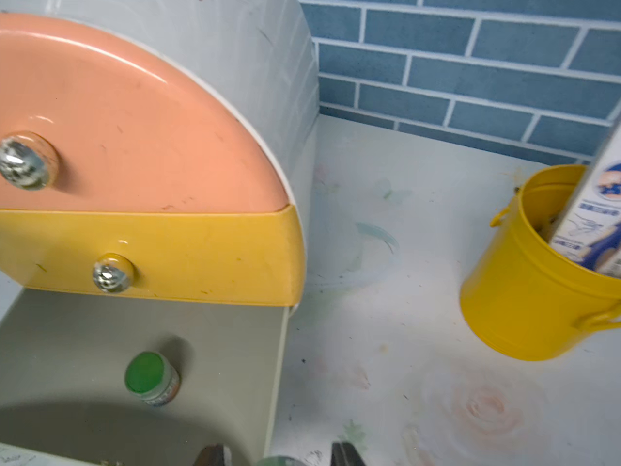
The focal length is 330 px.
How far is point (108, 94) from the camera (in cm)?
12.6
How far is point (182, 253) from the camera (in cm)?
19.1
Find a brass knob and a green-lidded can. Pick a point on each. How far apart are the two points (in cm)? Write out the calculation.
Brass knob: pixel (27, 156), depth ≈ 13.1 cm
Green-lidded can: pixel (153, 378), depth ≈ 25.3 cm
Gap in the image plane ≈ 12.1 cm
Depth gap = 25.3 - 13.1 = 12.2 cm
Distance = √(gap in the image plane² + depth gap²) = √(12.1² + 12.2²) = 17.2 cm
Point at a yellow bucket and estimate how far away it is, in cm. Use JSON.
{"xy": [534, 301], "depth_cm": 23.1}
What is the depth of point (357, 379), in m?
0.288
